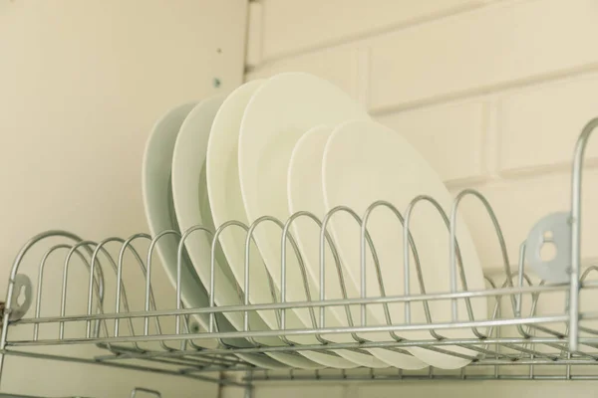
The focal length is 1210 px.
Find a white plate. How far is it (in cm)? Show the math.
Pixel: (235, 234)
Endpoints: (217, 112), (283, 361)
Size in pixels = sqrt((283 - 217)**2 + (361 - 112)**2) = 258 px
Real size ~ 21.9 cm
Distance from the camera = focal length * real size / size in pixels = 1210 * 21.9 / 258 = 102.7 cm
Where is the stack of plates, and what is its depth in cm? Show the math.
Pixel: (286, 180)
Endpoints: (157, 123), (471, 332)
Size in pixels = sqrt((471 - 157)**2 + (332 - 123)**2) = 377 px
Real size ~ 32.3 cm
Distance from the camera = focal length * real size / size in pixels = 1210 * 32.3 / 377 = 103.7 cm
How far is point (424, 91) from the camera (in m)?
1.231
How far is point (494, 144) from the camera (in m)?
1.160
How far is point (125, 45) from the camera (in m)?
1.238
